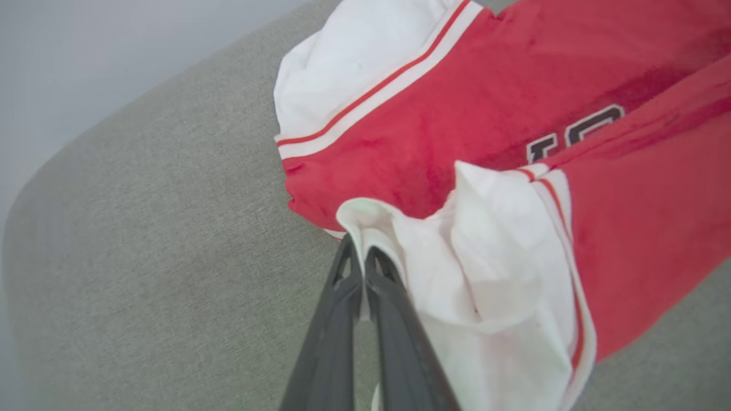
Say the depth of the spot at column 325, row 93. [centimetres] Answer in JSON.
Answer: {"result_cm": 20.2}
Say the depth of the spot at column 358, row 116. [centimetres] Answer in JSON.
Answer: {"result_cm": 18.9}
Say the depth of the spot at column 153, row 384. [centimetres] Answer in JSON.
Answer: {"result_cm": 17.0}
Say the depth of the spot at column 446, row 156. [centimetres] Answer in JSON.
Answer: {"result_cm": 17.3}
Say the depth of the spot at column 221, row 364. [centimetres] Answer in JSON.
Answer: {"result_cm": 16.7}
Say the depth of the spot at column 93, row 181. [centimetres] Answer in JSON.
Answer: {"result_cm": 22.9}
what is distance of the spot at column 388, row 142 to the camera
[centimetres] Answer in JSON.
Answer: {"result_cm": 17.7}
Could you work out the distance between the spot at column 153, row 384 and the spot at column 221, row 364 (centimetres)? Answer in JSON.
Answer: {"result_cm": 5.0}
